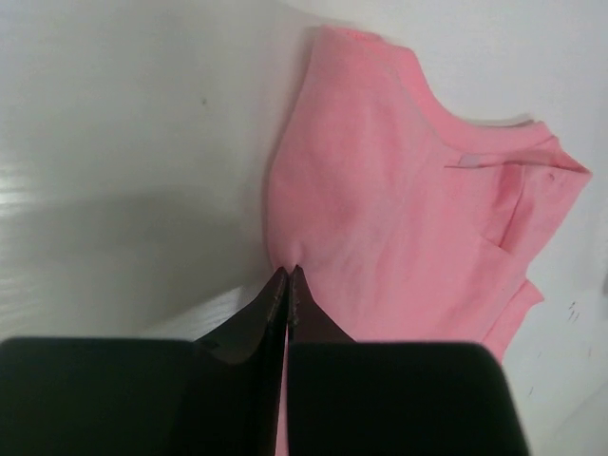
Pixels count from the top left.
Question: What is the distance between the camera and pixel (588, 387) (mm)?
Answer: 416

Question: When you look at this photo, can you tell me which of the two, pixel (577, 229) or pixel (527, 48), is positioned farther away from the camera that took it?
Answer: pixel (577, 229)

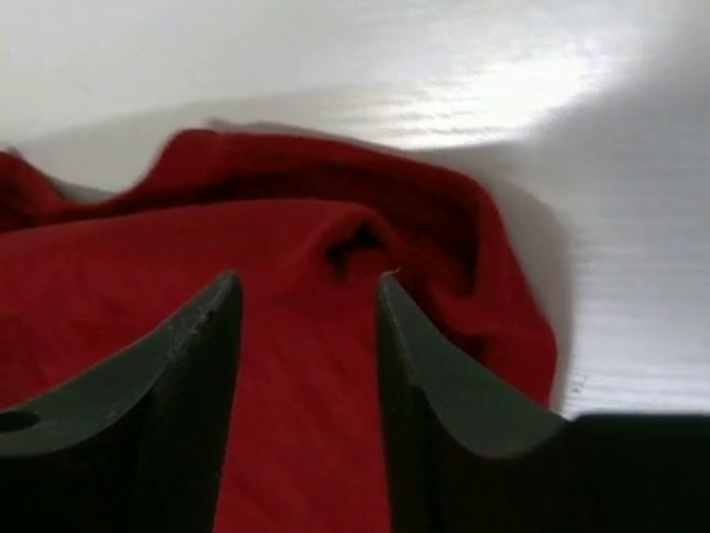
Question: What is the distance between the camera and pixel (135, 150) (mm)?
Answer: 272

Question: When you look at this photo, can you tell me which of the two, pixel (85, 402) or pixel (355, 245), is positioned farther away from the camera that took it?
Answer: pixel (355, 245)

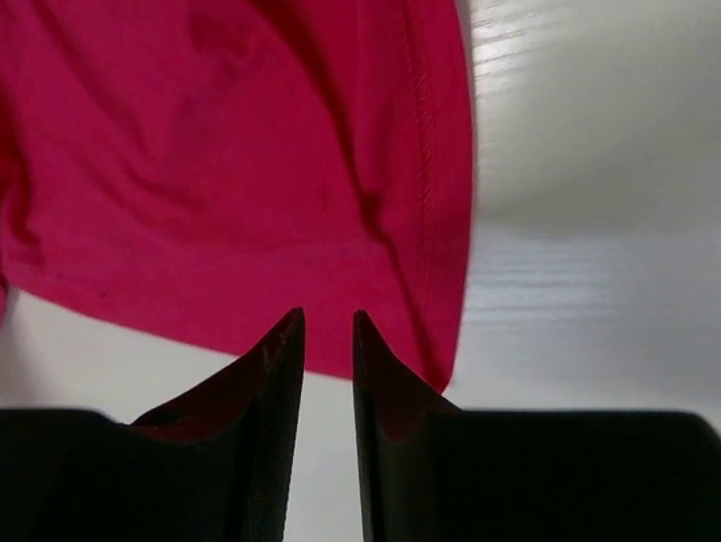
Question: What is the distance between the camera and pixel (498, 194) (mm)?
Answer: 159

Question: When you look at this photo, can you tell me which of the two, pixel (367, 359) or pixel (234, 193), is positioned farther away from the camera that took it?
Answer: pixel (234, 193)

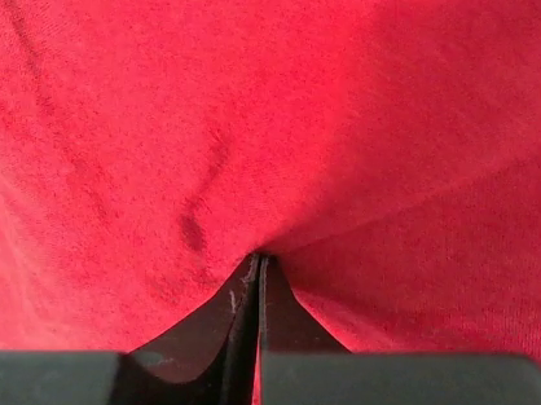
Question: What is the distance between the camera and pixel (319, 106) (mm)?
Answer: 114

